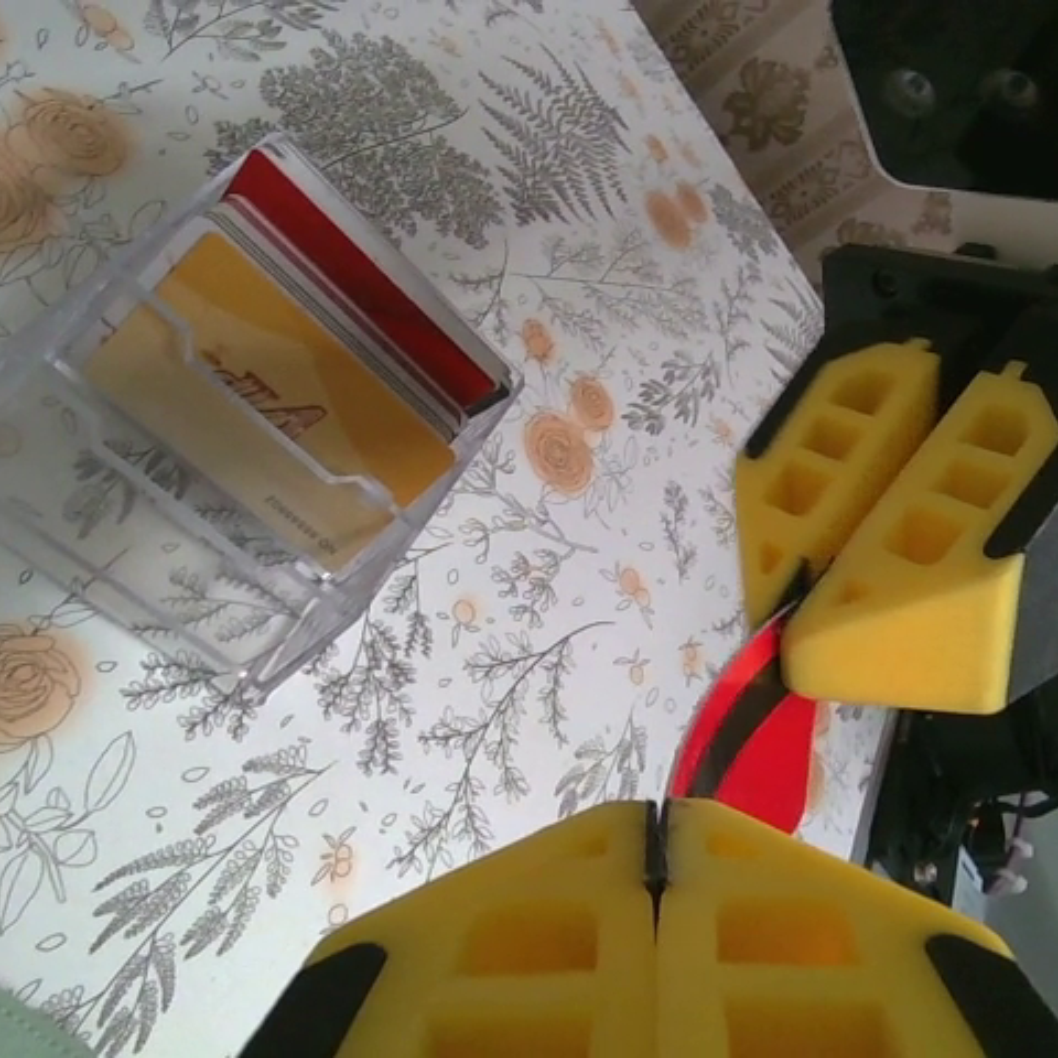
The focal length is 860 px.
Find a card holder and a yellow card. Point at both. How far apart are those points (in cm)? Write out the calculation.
Card holder: at (225, 519), depth ~ 26.1 cm
Yellow card: at (281, 362), depth ~ 22.9 cm
Offset across the image ~ 5.1 cm
Depth offset = 26.1 - 22.9 = 3.2 cm
Total distance = sqrt(offset across the image**2 + depth offset**2) = sqrt(5.1**2 + 3.2**2) = 6.0 cm
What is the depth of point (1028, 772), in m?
0.478
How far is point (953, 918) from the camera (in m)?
0.065
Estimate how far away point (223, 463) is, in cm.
24.0
